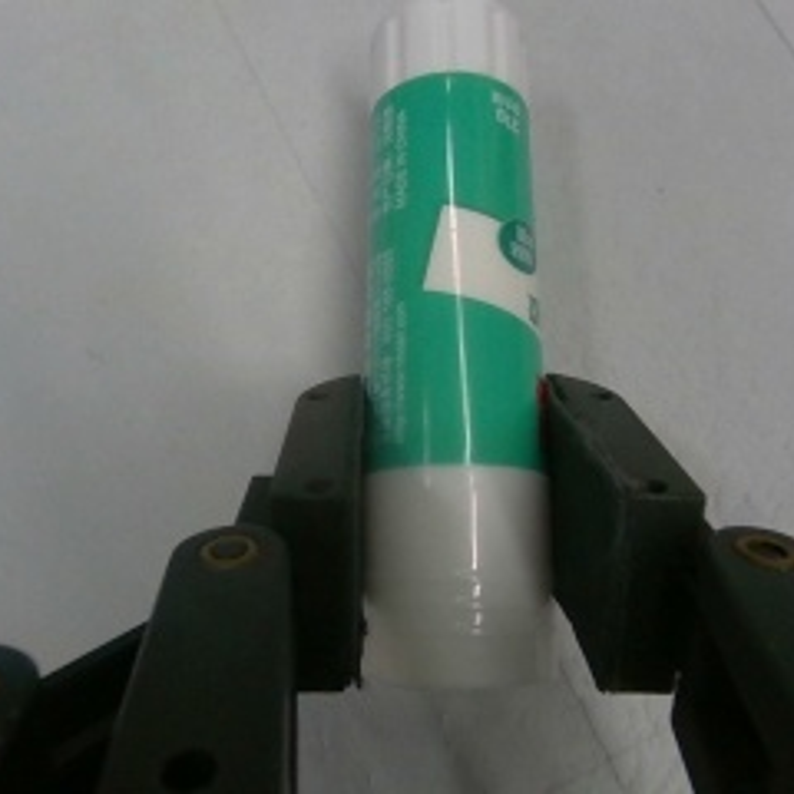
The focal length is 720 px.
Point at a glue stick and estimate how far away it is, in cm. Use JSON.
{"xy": [454, 481], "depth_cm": 7.6}
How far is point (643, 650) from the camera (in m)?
0.071
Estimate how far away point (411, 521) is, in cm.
7.7
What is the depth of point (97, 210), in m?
0.123
